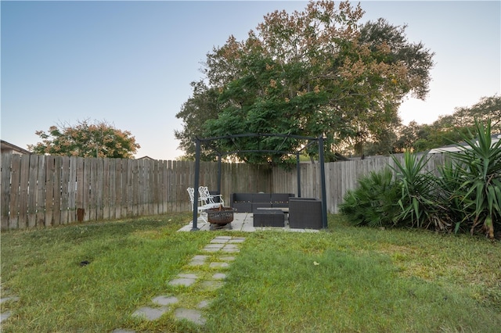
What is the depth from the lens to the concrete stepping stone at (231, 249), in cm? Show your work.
Edges: (221, 249), (239, 250)
Physical size across the line of sight ~ 27.5 cm
Apparent size = sqrt((239 - 221)**2 + (250 - 249)**2) = 18 px
Focal length ~ 250 px
Distance = focal length * physical size / apparent size = 250 * 27.5 / 18 = 381.9 cm
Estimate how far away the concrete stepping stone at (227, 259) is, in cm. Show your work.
Edges: (218, 258), (235, 258)
Physical size across the line of sight ~ 22.2 cm
Apparent size = 235 - 218 = 17 px
Distance = focal length * physical size / apparent size = 250 * 22.2 / 17 = 326.5 cm
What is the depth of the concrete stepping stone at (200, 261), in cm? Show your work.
Edges: (189, 264), (209, 256)
Physical size across the line of sight ~ 28.3 cm
Apparent size = sqrt((209 - 189)**2 + (264 - 256)**2) = 22 px
Distance = focal length * physical size / apparent size = 250 * 28.3 / 22 = 321.6 cm
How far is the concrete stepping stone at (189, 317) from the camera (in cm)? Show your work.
Edges: (174, 312), (205, 320)
Physical size across the line of sight ~ 24.2 cm
Apparent size = sqrt((205 - 174)**2 + (320 - 312)**2) = 32 px
Distance = focal length * physical size / apparent size = 250 * 24.2 / 32 = 189.1 cm
